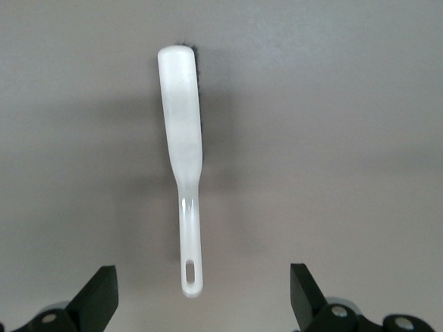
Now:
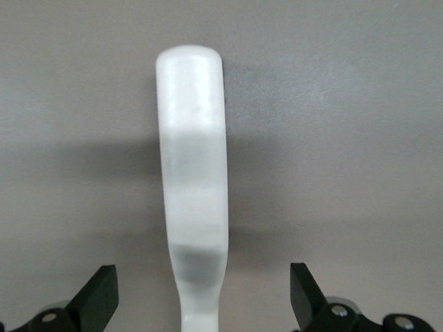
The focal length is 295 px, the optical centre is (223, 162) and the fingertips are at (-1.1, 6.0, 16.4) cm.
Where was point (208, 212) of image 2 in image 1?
[190, 137]
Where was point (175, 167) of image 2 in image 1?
[171, 113]
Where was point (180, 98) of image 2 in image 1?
[172, 75]
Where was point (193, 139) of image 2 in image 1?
[180, 98]
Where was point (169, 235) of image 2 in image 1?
[170, 151]
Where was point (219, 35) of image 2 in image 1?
[195, 30]
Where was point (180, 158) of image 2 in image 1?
[174, 108]
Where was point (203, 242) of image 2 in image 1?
[187, 154]
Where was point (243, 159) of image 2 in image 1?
[212, 108]
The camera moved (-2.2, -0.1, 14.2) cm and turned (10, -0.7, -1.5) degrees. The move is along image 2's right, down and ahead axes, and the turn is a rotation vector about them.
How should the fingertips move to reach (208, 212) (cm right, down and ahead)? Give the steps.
In image 1: (190, 137)
Lens distortion: small
Corrected for the turn = (190, 137) rotated by (-10, 0.7, 1.5) degrees = (194, 188)
Disparity in y = 188 - 212 = -24 px
Pixels from centre = 188 - 162 = 26 px
Depth = (focal length * move down - pixels from centre * move ahead) / disparity = (295 * (-0.1) - 26 * 14.2) / (-24) = (-29.5 - 369.2) / (-24) = -398.7 / (-24) = 16.6 cm
Right of the camera = (x - centre x) * depth / focal length = (208 - 223) * 16.6 / 295 = -0.8 cm
Down from the camera = (y - centre y) * depth / focal length = (212 - 162) * 16.6 / 295 = 2.8 cm
From the fingertips = (right, down, depth) - fingertips = (-0.8, 2.8, 16.6) - (-1.1, 6.0, 16.4) = (0.3, -3.2, 0.2) cm
If I closed now, would that point be between the fingertips? no
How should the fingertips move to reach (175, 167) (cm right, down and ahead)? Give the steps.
In image 1: (171, 113)
Lens distortion: small
Corrected for the turn = (171, 113) rotated by (-10, 0.7, 1.5) degrees = (176, 164)
Disparity in y = 164 - 167 = -3 px, too small to triangulate
Depth by eye: about 16.7 cm
Right of the camera = (x - centre x) * depth / focal length = (175 - 223) * 16.7 / 295 = -2.7 cm
Down from the camera = (y - centre y) * depth / focal length = (167 - 162) * 16.7 / 295 = 0.3 cm
From the fingertips = (right, down, depth) - fingertips = (-2.7, 0.3, 16.7) - (-1.1, 6.0, 16.4) = (-1.6, -5.7, 0.3) cm
If I closed now, would that point be between the fingertips? no
